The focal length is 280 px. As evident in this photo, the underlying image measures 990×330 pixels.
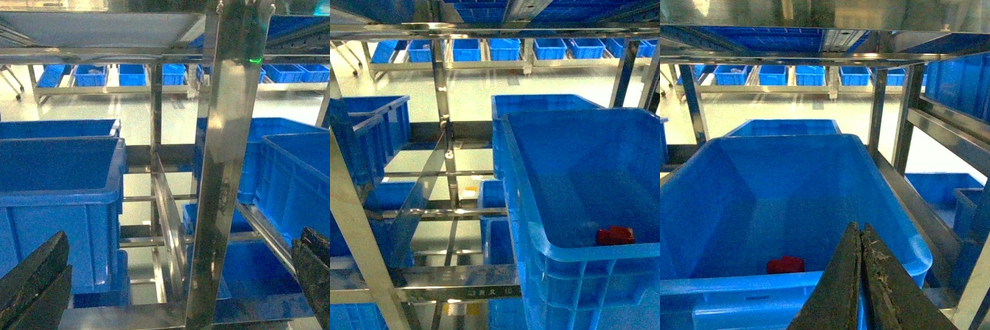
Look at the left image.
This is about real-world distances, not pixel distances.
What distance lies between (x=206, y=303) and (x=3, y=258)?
0.928 feet

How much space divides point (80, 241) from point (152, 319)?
152 mm

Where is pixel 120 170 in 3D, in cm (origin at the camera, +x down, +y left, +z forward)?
(0.9, 7.5, 47.0)

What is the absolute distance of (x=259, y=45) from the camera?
0.210 meters

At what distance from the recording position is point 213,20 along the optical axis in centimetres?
21.5

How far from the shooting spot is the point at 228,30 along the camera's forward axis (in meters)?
0.201

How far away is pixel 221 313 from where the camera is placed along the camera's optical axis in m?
0.399

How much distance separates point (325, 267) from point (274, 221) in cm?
55.5

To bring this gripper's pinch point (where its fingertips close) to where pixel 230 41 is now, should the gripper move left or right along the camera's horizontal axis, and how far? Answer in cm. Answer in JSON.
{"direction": "right", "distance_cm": 4.1}

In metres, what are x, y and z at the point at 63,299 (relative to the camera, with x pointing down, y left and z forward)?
(0.047, 0.035, 0.095)

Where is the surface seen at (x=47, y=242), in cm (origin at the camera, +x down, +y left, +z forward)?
(2.5, 3.8, 8.9)

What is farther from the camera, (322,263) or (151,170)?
(151,170)

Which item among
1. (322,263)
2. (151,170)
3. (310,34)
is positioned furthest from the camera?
(151,170)

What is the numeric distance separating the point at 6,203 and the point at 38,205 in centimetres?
3.8

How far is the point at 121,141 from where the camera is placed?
0.672 m

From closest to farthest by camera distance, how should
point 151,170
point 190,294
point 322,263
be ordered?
point 322,263 → point 190,294 → point 151,170

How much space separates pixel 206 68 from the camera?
25.7cm

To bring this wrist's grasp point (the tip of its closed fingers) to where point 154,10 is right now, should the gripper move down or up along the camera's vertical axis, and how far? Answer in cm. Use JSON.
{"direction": "up", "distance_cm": 16.8}

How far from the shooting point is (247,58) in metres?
0.212

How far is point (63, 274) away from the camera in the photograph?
0.306 feet

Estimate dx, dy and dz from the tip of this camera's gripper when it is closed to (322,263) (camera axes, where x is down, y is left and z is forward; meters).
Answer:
(0.005, -0.042, -0.014)

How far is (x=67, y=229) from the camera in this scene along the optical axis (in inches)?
14.57

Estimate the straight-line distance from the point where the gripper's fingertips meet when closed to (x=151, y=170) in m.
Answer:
0.907

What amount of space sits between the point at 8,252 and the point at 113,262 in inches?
5.93

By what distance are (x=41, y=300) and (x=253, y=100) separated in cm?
21.4

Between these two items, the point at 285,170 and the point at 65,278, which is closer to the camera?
the point at 65,278

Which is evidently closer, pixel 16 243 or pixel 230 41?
pixel 230 41
